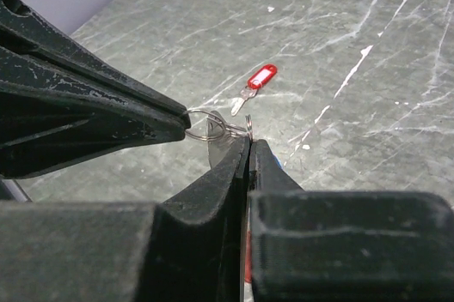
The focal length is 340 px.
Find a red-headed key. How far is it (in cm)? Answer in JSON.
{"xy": [261, 77], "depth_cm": 46.6}
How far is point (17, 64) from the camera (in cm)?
11.6
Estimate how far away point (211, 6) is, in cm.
59.0
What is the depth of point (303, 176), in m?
0.38
